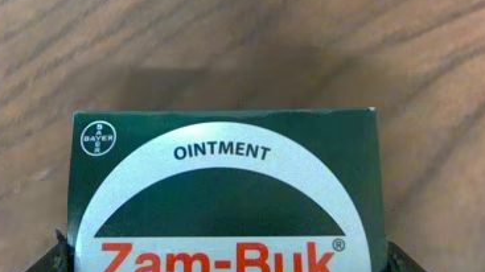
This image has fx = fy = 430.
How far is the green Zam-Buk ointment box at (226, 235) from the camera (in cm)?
8.1
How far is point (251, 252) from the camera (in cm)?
7.8
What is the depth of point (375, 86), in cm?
11.4
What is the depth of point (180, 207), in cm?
8.1
